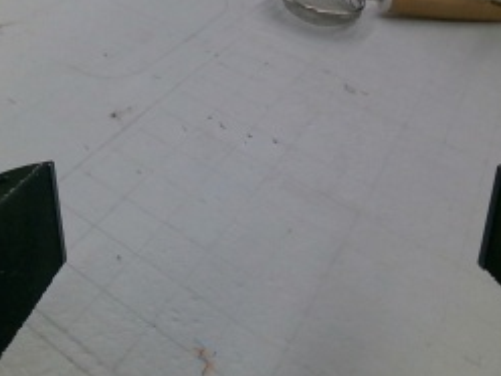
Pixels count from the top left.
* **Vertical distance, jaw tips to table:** 7.8 cm
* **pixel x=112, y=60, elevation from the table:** 0.0 cm
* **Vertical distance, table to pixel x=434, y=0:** 1.7 cm
